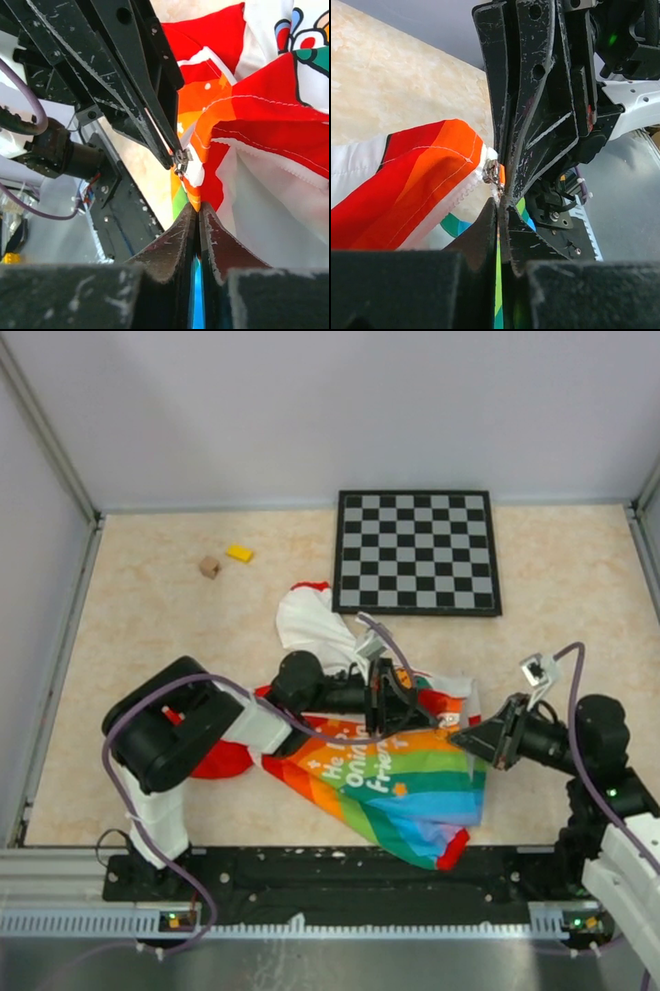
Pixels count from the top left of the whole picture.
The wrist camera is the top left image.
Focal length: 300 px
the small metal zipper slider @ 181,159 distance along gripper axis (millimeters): 18
